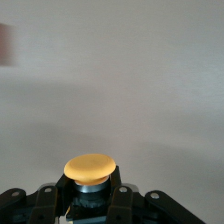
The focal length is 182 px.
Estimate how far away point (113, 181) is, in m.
0.131
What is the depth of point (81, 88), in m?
0.273
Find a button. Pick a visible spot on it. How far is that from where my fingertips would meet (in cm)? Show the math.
Where the fingertips would meet: at (92, 182), depth ≈ 16.4 cm
Button: at (89, 169), depth ≈ 12.1 cm
Ahead = object depth − fingertip depth = 12.1 − 16.4 = -4.3 cm
Right of the fingertips ≈ 0.1 cm
Down from the fingertips ≈ -2.5 cm
Straight-line distance = √(ahead² + right² + down²) = √((-4.3)² + 0.1² + (-2.5)²) = 5.0 cm
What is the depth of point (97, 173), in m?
0.119
